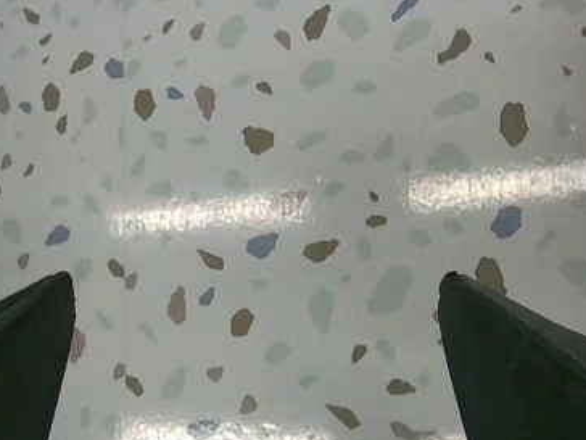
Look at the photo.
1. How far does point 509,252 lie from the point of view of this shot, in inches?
approximately 11.5 in
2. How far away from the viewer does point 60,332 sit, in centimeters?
approximately 13.6 cm
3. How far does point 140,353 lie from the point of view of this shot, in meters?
approximately 0.351 m
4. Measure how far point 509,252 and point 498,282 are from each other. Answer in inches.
approximately 0.6 in
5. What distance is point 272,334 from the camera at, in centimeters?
approximately 32.6 cm
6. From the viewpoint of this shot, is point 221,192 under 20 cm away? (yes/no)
no
